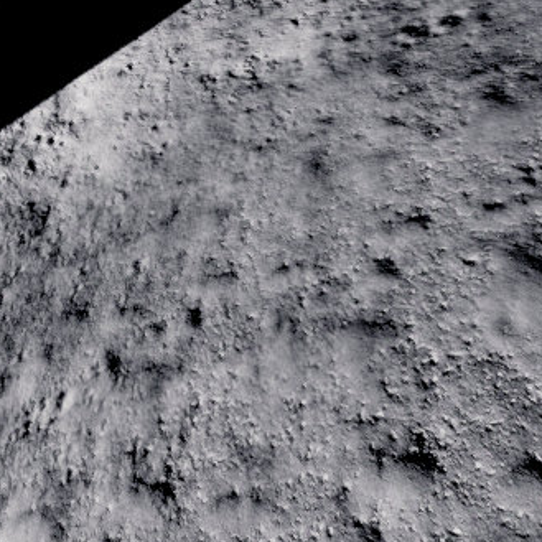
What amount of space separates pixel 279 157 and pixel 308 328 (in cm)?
554

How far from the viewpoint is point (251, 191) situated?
1255cm

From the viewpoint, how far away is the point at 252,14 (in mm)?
20642

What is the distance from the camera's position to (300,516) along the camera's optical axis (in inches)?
269

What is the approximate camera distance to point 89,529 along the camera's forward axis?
28.9 feet

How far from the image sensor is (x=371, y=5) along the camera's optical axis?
15.5 metres

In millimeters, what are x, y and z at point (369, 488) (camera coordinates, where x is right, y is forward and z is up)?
(1240, 6464, -2644)

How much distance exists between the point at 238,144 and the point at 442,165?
6.66 meters

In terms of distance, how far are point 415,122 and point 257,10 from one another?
1280cm

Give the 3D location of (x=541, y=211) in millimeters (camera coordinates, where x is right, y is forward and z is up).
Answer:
(4065, 7331, 895)

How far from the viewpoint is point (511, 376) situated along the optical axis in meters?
6.16

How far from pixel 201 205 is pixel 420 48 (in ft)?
21.8

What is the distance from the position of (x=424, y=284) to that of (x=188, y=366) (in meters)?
4.55

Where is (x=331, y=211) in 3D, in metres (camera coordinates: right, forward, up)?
(1.25, 10.36, 1.19)

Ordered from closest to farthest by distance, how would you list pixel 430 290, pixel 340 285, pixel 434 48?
pixel 430 290 → pixel 340 285 → pixel 434 48

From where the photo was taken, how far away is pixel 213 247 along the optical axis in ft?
39.2

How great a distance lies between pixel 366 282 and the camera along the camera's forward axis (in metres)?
8.65

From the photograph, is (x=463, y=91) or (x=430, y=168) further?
(x=463, y=91)

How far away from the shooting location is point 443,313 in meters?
7.33

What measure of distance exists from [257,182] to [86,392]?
225 inches

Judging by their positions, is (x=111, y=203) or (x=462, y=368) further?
(x=111, y=203)

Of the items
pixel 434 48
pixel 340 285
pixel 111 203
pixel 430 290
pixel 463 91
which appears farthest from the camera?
pixel 111 203

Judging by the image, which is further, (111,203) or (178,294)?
(111,203)
